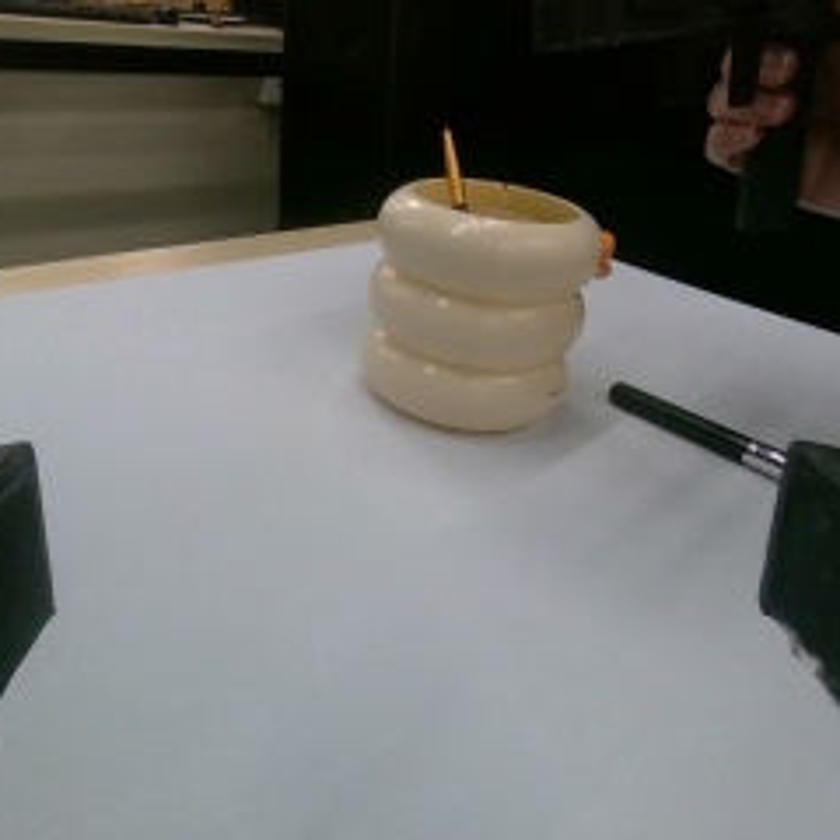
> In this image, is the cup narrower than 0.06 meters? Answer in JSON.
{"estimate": false}
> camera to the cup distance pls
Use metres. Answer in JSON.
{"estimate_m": 0.314}
